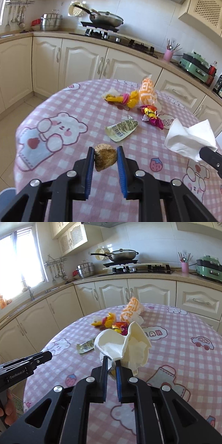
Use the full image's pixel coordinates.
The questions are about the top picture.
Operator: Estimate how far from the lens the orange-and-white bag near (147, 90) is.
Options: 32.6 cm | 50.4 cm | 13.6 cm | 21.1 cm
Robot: 32.6 cm
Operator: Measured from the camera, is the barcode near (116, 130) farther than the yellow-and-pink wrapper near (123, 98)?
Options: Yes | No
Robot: No
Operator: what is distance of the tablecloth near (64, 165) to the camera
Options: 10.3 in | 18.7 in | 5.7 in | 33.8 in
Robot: 5.7 in
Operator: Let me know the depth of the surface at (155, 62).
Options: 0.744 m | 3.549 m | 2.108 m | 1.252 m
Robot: 0.744 m
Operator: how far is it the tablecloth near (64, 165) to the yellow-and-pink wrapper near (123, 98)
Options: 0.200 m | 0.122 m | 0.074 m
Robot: 0.200 m
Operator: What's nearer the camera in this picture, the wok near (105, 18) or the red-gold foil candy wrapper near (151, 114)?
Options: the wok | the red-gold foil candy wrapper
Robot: the red-gold foil candy wrapper
